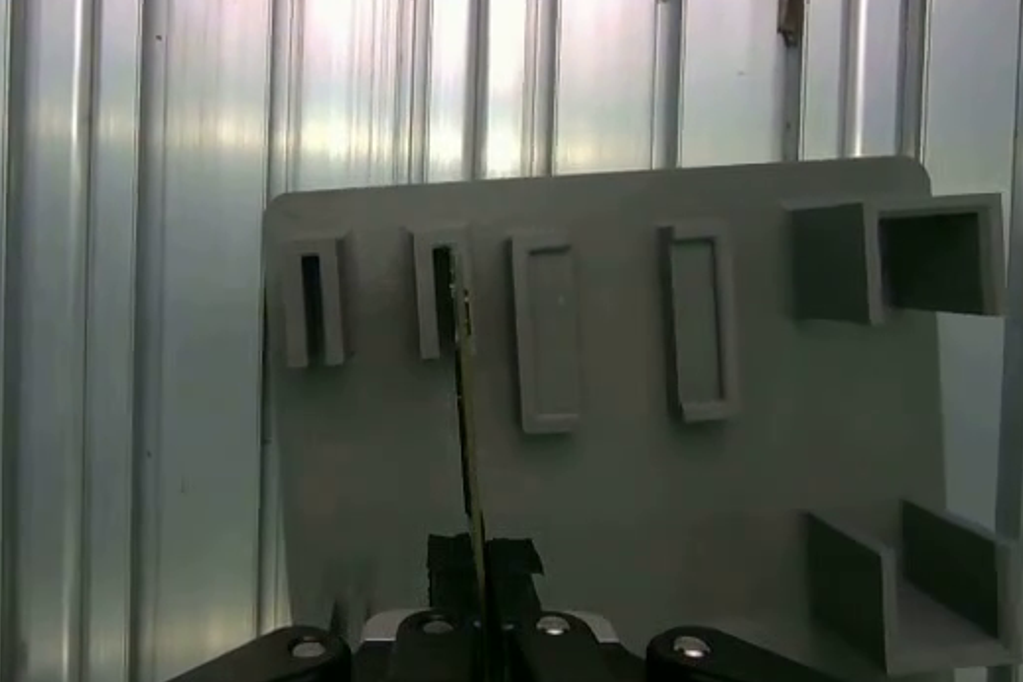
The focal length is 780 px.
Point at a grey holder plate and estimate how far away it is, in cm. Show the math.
Pixel: (673, 422)
Edges: (283, 461), (941, 436)
Size in the image = sqrt((941 - 283)^2 + (461 - 436)^2) = 658 px
Real size ≈ 20.5 cm
Distance from the camera = focal length * real size / size in the image = 780 * 20.5 / 658 = 24.3 cm
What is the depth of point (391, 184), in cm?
24.2
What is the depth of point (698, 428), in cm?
23.9
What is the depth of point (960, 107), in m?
0.249
